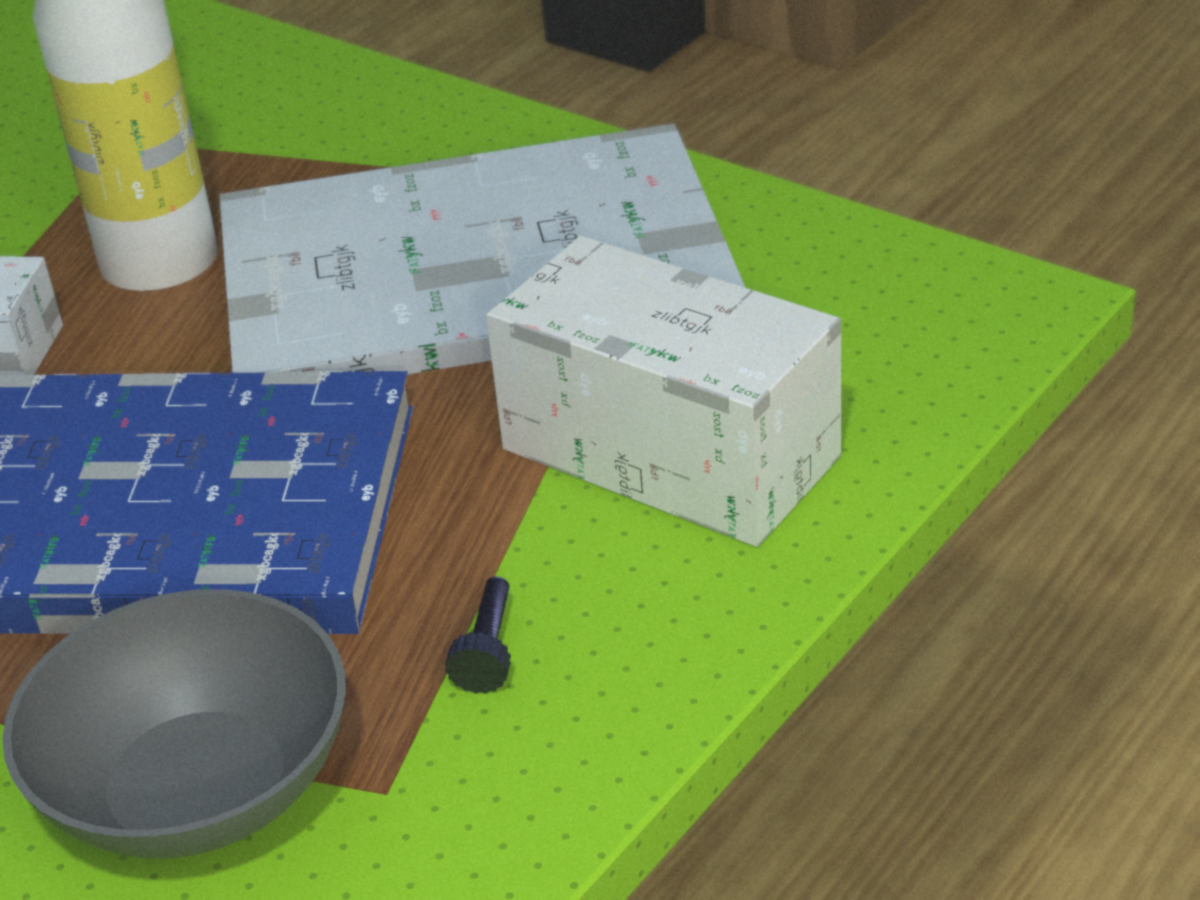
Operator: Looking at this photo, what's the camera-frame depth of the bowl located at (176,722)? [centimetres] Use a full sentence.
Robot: The bowl located at (176,722) sits 78.4cm from the camera.
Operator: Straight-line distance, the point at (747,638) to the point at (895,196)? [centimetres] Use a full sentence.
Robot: Measured point to point, the point at (747,638) and the point at (895,196) are 168.2cm apart.
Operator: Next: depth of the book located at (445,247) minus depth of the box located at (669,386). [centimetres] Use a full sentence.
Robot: From the camera, the book located at (445,247) is more distant than the box located at (669,386) by 19.1cm.
